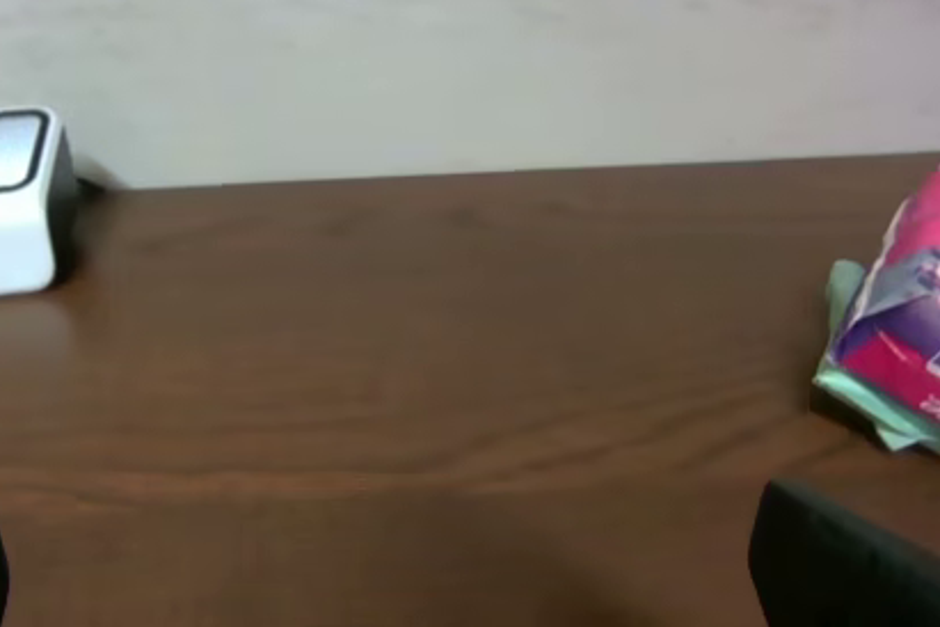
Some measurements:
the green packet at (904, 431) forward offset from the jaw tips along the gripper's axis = 19 cm.
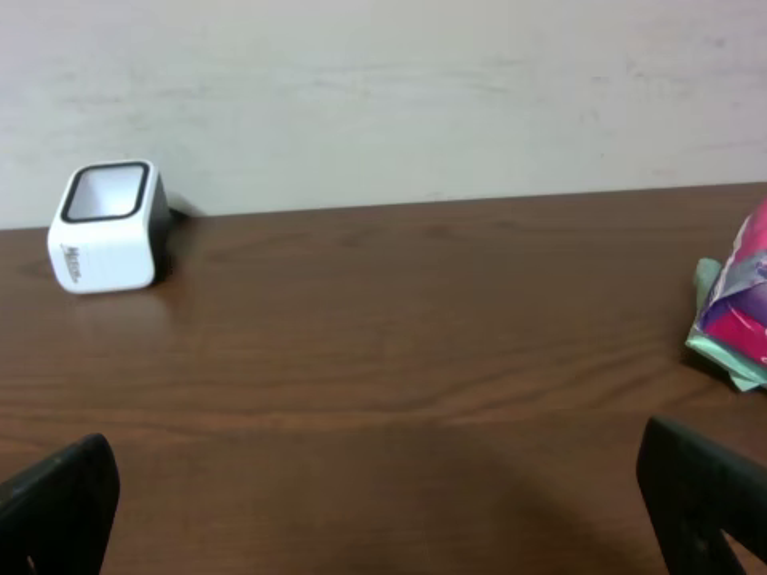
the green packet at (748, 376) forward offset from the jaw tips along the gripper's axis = 19 cm.
